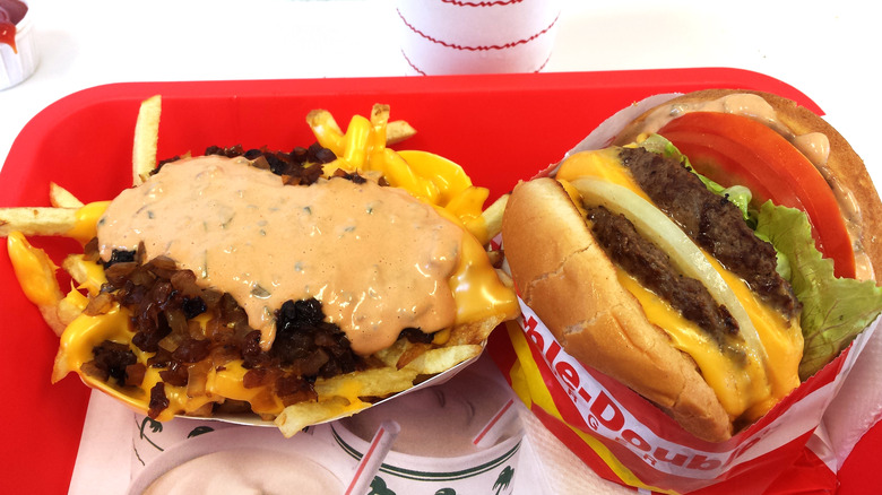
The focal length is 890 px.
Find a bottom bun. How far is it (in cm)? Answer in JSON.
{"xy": [599, 307], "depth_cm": 28.3}
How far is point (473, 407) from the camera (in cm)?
37.8
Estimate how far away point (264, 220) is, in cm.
34.1
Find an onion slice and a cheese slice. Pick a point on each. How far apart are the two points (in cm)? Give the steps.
Onion slice: at (673, 249), depth ~ 29.1 cm
Cheese slice: at (748, 309), depth ~ 28.3 cm
Difference in the image plane ~ 2.9 cm
Depth difference = 29.1 - 28.3 = 0.8 cm
Total distance = sqrt(difference in the image plane**2 + depth difference**2) = sqrt(2.9**2 + 0.8**2) = 3.0 cm
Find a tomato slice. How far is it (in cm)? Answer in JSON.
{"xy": [764, 173], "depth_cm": 31.7}
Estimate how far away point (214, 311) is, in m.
0.333
